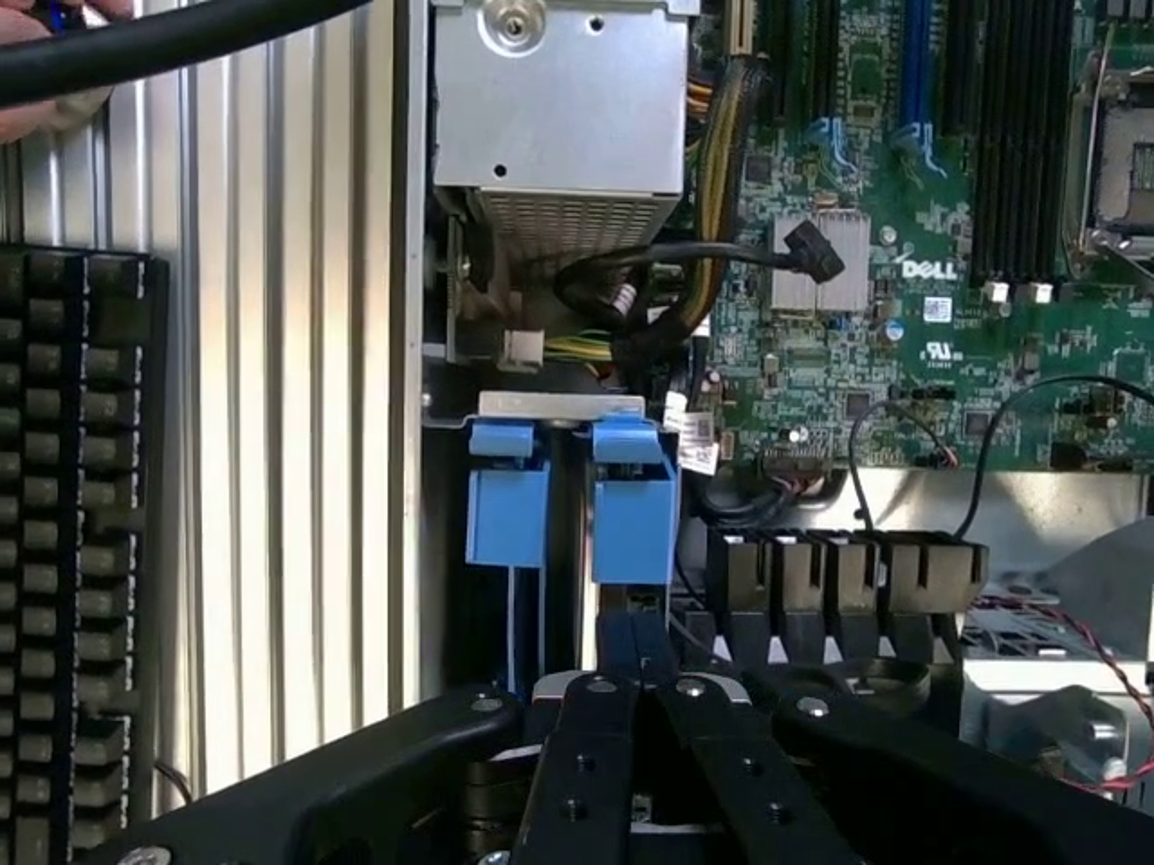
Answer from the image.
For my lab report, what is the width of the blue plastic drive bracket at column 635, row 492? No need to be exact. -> 2 cm
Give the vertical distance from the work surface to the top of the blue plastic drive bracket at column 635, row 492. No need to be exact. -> 16 cm
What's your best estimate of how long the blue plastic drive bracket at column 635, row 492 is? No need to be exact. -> 5 cm
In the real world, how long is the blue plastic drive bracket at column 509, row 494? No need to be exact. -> 4 cm
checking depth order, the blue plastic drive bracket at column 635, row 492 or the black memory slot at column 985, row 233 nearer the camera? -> The blue plastic drive bracket
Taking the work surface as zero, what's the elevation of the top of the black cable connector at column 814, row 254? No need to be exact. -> 9 cm
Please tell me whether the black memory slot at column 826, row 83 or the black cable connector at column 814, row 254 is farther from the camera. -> The black memory slot
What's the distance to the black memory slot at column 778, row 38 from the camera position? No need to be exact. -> 31 cm
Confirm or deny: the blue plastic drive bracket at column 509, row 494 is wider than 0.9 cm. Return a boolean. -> True
